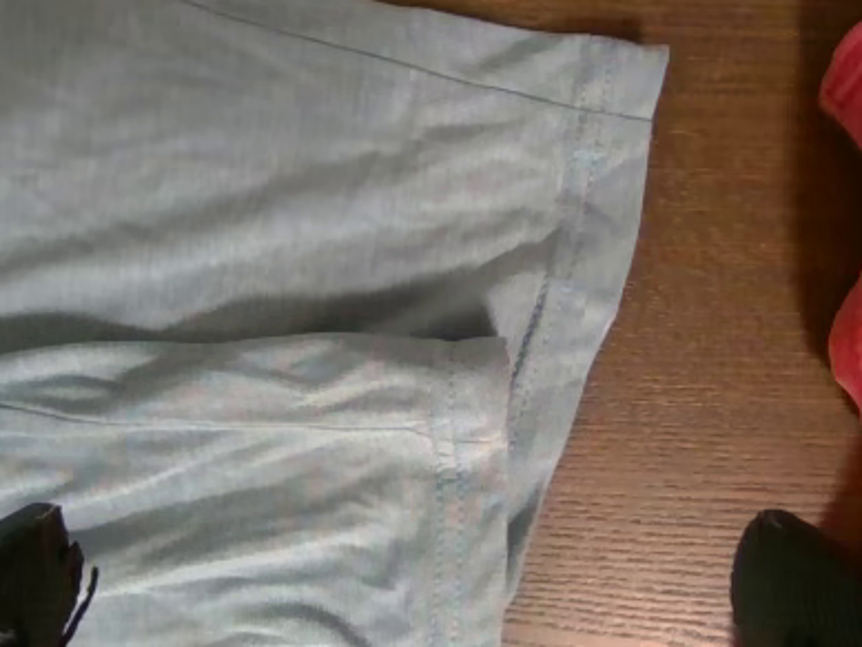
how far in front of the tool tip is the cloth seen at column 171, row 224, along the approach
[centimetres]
I'd say 12.2 centimetres.
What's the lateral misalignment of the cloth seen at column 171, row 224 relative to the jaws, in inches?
About 2.6 inches to the left, I think.
